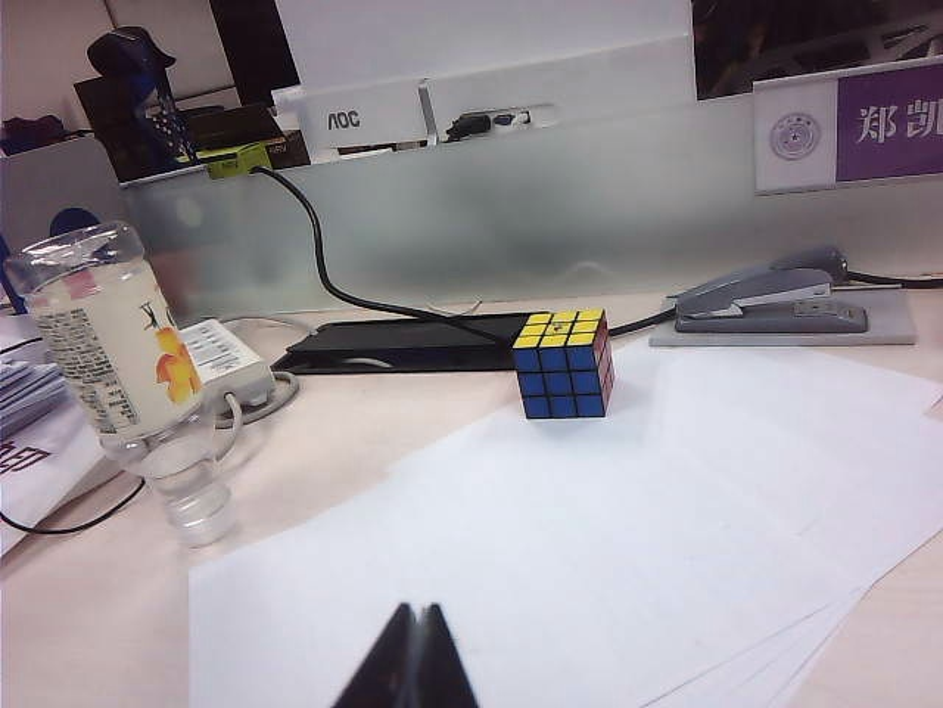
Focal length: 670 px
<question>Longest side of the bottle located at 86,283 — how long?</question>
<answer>Around 201mm.</answer>
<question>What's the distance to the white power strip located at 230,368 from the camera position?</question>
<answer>Around 565mm.</answer>
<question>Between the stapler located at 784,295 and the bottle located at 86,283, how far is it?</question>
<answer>Around 457mm.</answer>
